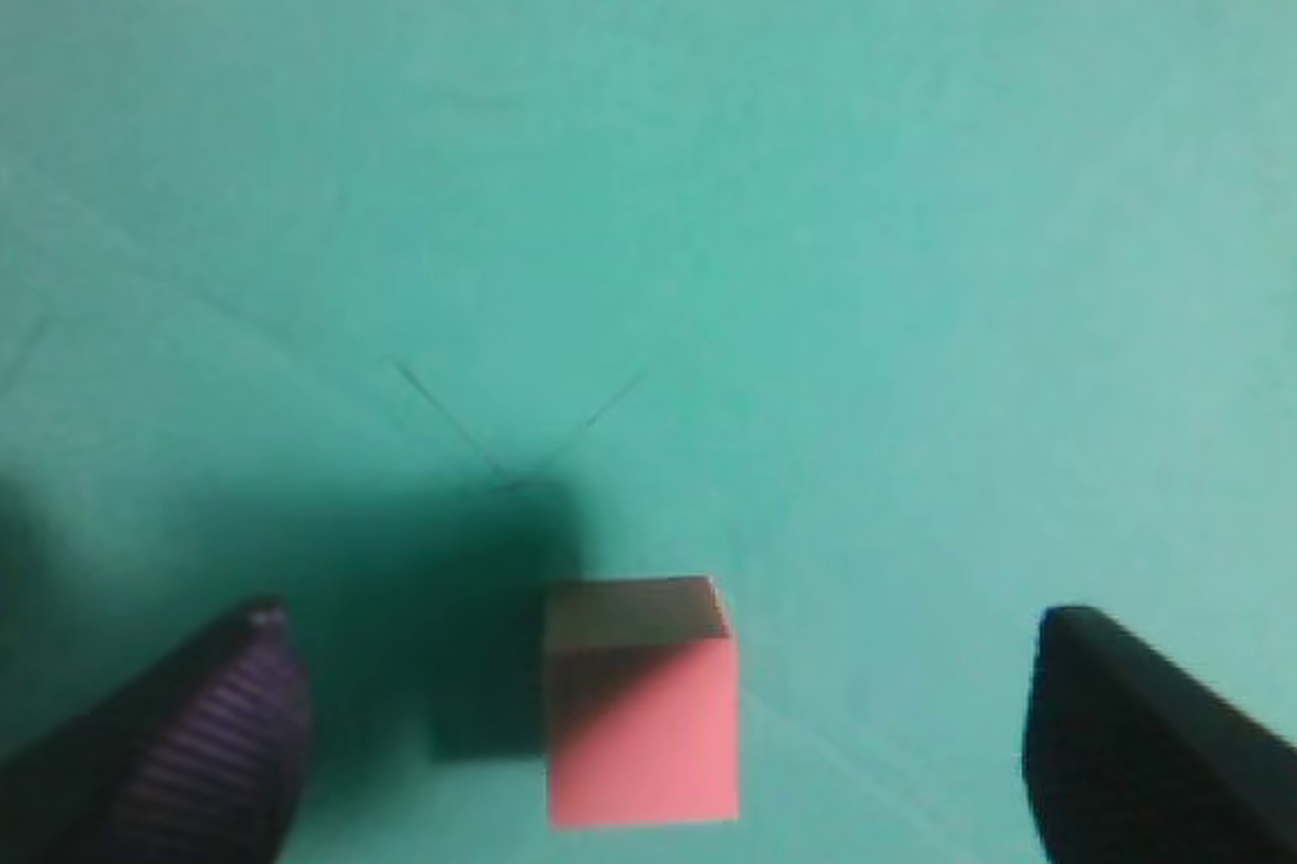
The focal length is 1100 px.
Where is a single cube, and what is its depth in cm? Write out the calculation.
Pixel: (641, 700)
Endpoints: (636, 580), (646, 824)
Span in pixels = √((646 − 636)² + (824 − 580)²) = 244 px
Actual span ≈ 4.0 cm
Depth = focal length × actual span / span in pixels = 1100 × 4.0 / 244 = 18.0 cm
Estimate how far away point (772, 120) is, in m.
0.19
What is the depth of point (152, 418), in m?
0.19
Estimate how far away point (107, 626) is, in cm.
19.5
